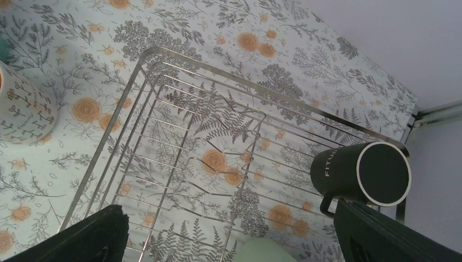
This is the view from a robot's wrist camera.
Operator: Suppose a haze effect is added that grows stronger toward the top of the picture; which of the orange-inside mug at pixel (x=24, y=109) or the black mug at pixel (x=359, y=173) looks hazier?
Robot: the orange-inside mug
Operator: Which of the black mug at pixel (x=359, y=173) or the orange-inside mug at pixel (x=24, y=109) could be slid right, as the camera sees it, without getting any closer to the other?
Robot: the black mug
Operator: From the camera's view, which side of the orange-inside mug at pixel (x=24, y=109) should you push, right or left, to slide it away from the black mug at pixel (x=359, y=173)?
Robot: right
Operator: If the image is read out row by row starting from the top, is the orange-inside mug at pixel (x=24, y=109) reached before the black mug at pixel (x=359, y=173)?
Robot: yes
